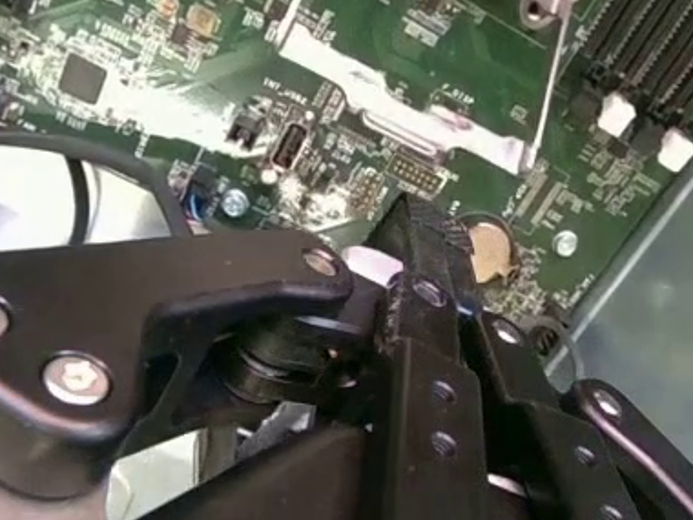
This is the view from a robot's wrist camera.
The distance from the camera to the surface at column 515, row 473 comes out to 99 mm.
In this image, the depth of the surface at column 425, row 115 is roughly 207 mm.
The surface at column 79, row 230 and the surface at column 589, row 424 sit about 171 mm from each other.
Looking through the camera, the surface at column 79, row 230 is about 228 mm away.
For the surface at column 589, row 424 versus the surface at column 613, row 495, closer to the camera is the surface at column 613, row 495.
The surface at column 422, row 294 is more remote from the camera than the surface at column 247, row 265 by 20 mm.
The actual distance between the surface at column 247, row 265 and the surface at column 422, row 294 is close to 35 mm.
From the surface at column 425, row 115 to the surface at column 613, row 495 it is 137 mm.
